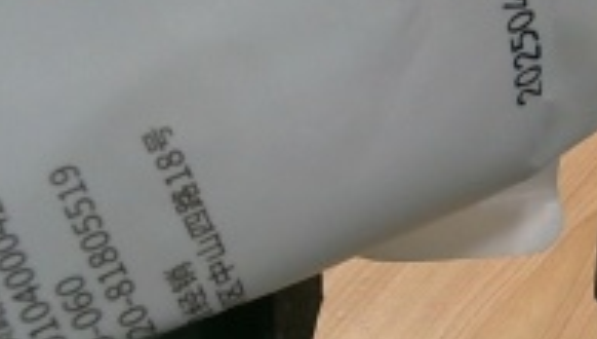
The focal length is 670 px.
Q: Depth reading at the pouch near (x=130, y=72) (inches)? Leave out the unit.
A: 2.1
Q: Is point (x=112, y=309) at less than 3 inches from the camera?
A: Yes
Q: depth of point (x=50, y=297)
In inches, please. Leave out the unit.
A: 2.1
